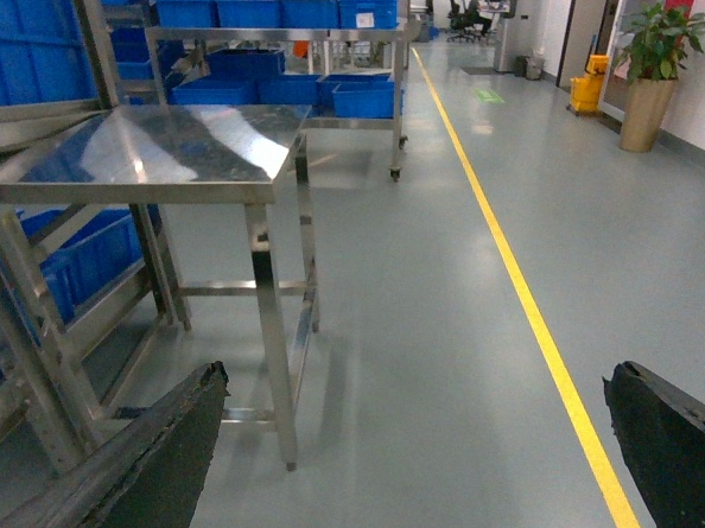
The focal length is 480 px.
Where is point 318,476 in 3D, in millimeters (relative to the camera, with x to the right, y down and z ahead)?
(-85, 541, 1210)

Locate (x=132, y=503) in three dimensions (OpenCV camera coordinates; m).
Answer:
(-0.031, 0.034, 0.068)

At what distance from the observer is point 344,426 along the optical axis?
52.92 inches

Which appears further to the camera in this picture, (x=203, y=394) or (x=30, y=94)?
(x=30, y=94)

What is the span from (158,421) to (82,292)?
1.52 metres

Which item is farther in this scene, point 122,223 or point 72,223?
point 122,223

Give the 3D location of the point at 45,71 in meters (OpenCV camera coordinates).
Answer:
(-0.747, -0.470, 1.196)

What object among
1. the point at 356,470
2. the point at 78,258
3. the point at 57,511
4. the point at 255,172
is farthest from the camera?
the point at 78,258

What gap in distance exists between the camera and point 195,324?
177.7 cm

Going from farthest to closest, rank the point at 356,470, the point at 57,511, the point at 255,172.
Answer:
the point at 356,470 > the point at 255,172 > the point at 57,511

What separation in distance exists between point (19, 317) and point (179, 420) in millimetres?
1104

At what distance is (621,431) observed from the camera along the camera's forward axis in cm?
9.4

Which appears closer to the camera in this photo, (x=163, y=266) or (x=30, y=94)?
(x=30, y=94)

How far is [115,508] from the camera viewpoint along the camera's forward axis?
65mm

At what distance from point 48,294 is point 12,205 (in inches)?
7.73

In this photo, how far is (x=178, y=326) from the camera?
5.806ft

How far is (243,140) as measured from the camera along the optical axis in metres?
1.05

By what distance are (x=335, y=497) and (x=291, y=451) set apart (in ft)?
0.50

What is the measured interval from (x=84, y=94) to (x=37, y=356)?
737mm

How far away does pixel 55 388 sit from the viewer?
1088mm

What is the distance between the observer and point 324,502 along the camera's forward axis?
1.15m

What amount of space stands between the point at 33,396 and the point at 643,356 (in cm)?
175.6

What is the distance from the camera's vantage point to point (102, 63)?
1.29 m
